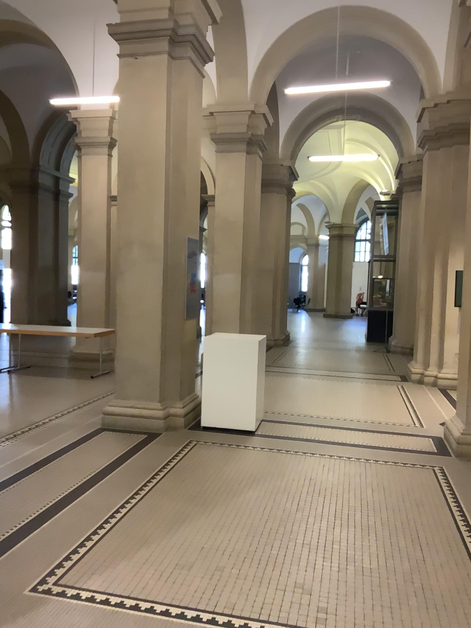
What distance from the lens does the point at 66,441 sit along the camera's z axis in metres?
4.96

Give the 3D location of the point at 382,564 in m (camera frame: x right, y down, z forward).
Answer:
(0.84, 1.46, 2.99)

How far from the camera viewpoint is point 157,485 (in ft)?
13.2

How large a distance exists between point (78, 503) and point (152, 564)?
975mm

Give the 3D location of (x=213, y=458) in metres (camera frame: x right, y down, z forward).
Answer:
(-0.19, 1.35, 4.69)

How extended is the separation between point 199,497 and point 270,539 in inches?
30.4

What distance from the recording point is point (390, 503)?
12.5 feet

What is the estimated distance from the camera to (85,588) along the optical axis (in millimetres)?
2658

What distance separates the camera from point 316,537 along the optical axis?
3.27m

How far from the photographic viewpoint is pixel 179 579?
2.77 meters

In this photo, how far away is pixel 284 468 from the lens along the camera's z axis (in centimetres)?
448

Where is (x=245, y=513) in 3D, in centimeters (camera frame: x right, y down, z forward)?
(7, 141, 360)

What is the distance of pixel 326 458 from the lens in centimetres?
476

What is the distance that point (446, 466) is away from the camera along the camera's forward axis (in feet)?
15.2
